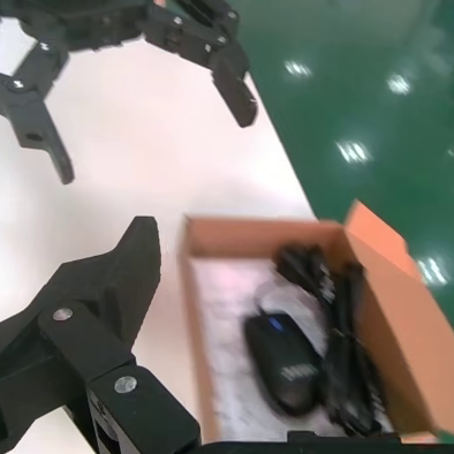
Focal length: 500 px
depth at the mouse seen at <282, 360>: 43.6 cm.
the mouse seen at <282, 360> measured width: 5.6 cm.
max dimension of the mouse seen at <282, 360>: 9.7 cm.
